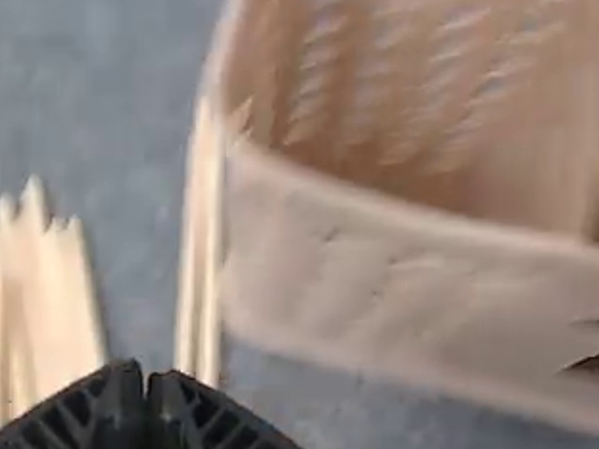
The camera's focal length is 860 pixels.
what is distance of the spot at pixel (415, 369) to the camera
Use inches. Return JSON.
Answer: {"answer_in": 11.6}
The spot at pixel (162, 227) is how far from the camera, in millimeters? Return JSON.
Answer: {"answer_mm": 310}
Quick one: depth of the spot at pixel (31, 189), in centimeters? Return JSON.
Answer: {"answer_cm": 31.1}
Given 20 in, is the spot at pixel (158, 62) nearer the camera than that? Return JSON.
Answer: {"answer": true}
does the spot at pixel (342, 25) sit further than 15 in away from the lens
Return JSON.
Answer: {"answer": false}
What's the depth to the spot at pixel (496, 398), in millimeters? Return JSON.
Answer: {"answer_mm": 295}
